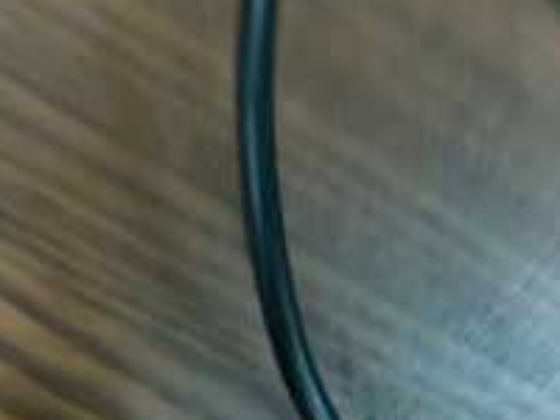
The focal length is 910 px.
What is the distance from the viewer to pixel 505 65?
0.341 feet

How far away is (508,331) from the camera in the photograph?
115mm

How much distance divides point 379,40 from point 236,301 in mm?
32

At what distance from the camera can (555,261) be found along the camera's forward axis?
11.4cm

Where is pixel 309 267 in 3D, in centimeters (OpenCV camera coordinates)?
(0.3, 0.7, 10.4)

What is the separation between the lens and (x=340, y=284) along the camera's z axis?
0.11 meters

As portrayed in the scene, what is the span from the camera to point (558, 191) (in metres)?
0.11

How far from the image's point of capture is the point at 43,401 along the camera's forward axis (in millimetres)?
99

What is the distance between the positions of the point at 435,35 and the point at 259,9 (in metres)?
0.02

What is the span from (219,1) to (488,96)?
0.106 ft

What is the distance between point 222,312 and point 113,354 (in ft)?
0.04

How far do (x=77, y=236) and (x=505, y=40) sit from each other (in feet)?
0.17

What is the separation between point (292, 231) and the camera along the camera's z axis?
0.334 ft

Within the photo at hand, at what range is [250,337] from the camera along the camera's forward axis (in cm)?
10.4

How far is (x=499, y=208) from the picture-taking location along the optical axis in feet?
0.36

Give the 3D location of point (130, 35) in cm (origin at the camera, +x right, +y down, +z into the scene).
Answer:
(-1.5, -1.7, 9.0)

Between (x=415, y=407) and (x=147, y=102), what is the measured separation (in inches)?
2.02

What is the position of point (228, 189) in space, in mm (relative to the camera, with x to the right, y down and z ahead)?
(-6, -2, 98)
